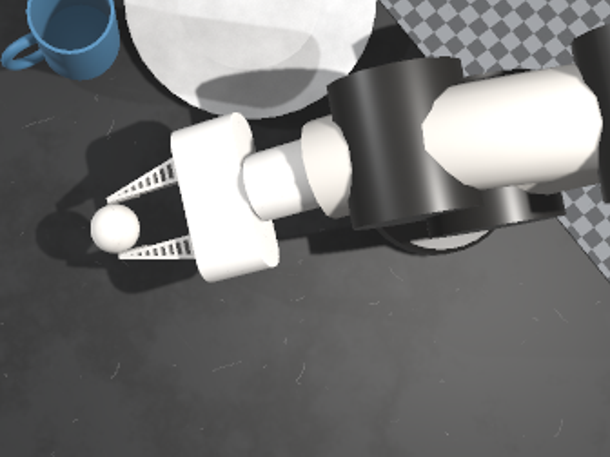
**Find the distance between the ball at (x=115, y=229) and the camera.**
977mm

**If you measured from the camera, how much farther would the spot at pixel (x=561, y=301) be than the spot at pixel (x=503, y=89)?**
282mm

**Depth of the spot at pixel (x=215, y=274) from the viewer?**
950mm

